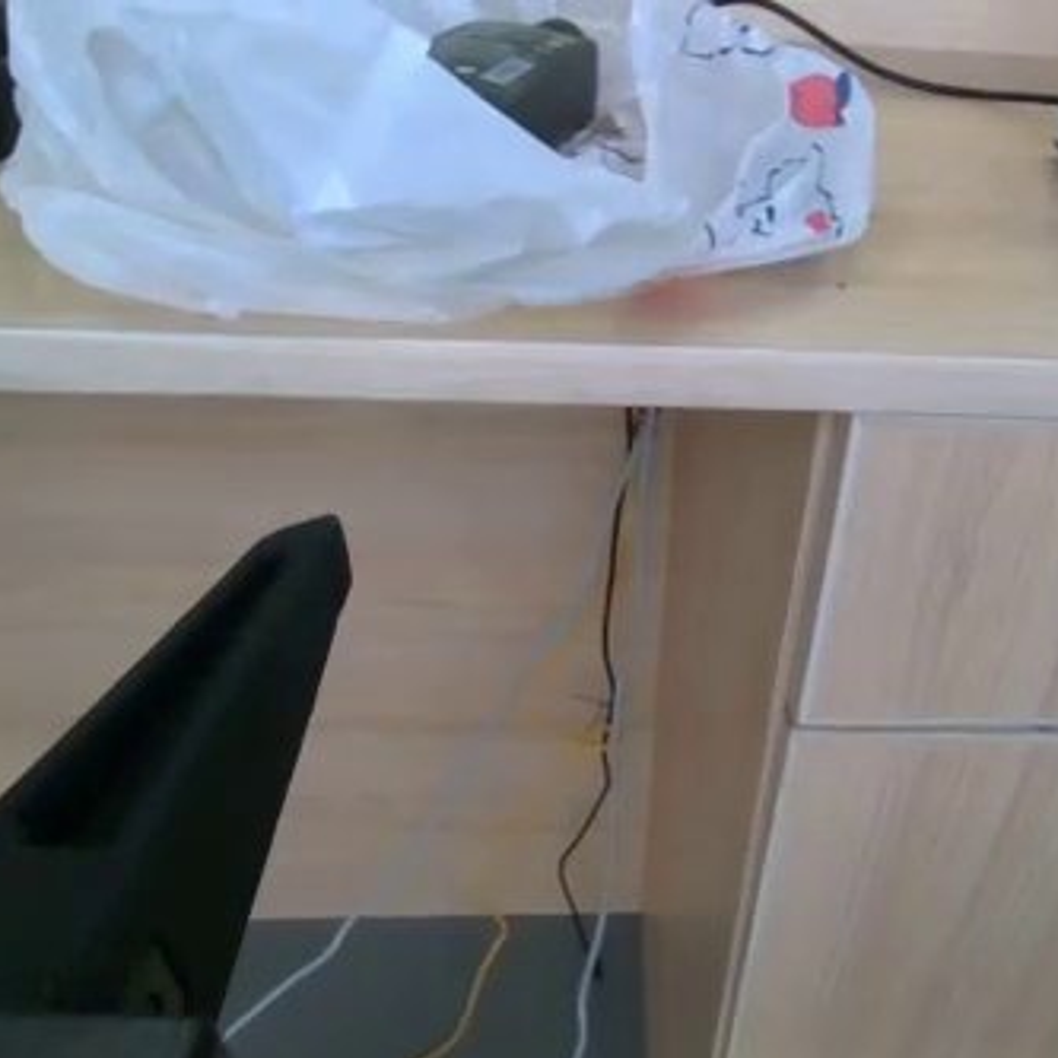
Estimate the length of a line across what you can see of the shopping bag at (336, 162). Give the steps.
True size ≈ 27.6 cm
Opposite edges: (7, 162), (875, 162)
Size in pixels = 875 − 7 = 868 px
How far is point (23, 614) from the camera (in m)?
0.872
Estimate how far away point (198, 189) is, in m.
0.272
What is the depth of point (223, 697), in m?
0.095
